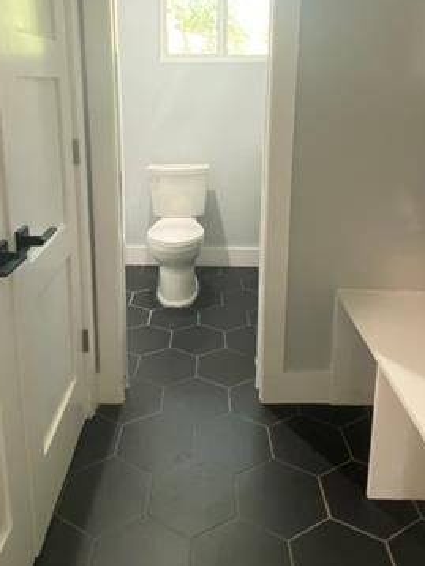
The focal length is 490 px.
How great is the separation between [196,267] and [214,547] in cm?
212

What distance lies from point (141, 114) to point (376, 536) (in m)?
2.61

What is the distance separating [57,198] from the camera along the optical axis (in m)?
1.56

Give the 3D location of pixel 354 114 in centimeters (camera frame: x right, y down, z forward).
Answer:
(53, -64, 176)

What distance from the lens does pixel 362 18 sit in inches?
64.2

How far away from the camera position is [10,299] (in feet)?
4.01

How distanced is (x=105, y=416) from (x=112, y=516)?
19.0 inches

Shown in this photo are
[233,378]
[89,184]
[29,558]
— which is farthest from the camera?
[233,378]

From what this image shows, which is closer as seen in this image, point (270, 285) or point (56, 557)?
point (56, 557)

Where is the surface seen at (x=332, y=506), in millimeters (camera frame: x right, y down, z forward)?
(395, 713, 1810)

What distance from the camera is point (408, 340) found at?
1.69 meters

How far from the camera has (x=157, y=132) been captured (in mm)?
3222

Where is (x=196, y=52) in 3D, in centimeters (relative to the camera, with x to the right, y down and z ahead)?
(-11, -157, 310)

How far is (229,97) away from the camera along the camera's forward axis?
10.3ft

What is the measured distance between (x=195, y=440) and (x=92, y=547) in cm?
54

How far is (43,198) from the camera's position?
56.0 inches

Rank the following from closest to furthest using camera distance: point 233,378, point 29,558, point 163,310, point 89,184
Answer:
point 29,558 < point 89,184 < point 233,378 < point 163,310

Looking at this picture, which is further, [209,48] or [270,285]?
[209,48]

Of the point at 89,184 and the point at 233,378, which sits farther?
the point at 233,378

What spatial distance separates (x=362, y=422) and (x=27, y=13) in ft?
6.44

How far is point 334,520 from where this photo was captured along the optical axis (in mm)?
1759

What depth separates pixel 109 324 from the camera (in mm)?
2069

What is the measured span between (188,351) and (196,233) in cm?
72
